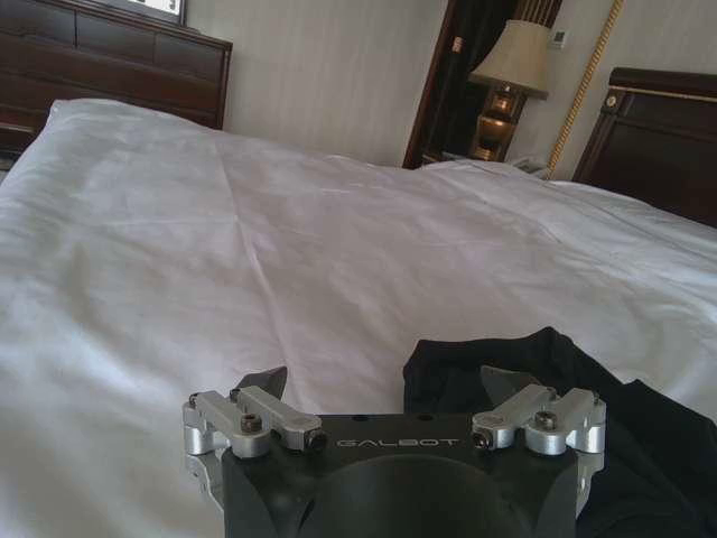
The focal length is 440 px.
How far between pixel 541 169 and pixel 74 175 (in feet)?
6.92

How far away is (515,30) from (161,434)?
8.331ft

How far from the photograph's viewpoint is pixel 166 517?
0.758ft

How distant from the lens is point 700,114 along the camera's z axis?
1718 mm

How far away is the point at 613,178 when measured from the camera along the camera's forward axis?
2.03 meters

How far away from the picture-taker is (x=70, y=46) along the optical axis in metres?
2.24

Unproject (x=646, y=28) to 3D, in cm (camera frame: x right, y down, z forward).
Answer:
(128.0, -110.3, 196.1)

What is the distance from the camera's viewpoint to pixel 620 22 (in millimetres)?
2076

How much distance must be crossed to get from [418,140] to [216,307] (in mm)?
3477

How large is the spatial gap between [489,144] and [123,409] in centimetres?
251.4

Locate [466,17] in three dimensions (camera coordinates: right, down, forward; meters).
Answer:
(0.791, -1.930, 3.282)

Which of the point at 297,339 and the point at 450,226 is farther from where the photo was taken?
the point at 450,226

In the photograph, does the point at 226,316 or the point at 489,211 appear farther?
the point at 489,211

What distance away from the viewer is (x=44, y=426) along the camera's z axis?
0.27 meters

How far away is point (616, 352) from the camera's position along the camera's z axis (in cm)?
59.0

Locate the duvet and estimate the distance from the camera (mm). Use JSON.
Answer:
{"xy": [281, 248], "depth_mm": 592}

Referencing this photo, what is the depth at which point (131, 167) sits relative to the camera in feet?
2.52

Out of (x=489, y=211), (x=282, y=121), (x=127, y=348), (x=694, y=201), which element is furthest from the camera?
(x=282, y=121)
